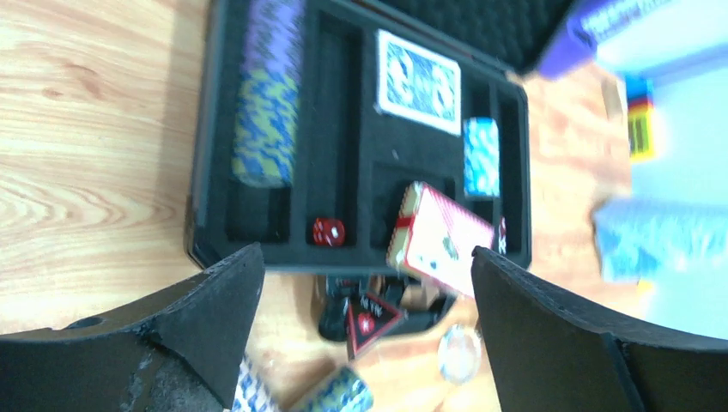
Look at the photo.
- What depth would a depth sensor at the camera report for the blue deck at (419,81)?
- 31.4cm.
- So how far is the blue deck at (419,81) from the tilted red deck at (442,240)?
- 13.5cm.
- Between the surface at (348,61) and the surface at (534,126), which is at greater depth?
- The surface at (534,126).
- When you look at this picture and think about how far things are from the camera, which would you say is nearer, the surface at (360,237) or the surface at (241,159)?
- The surface at (241,159).
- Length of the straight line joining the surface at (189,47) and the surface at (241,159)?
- 11.2cm.
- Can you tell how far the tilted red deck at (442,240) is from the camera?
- 29.2cm.
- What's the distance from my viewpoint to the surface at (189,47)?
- 26.7cm.
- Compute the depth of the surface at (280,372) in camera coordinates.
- 28.5cm.
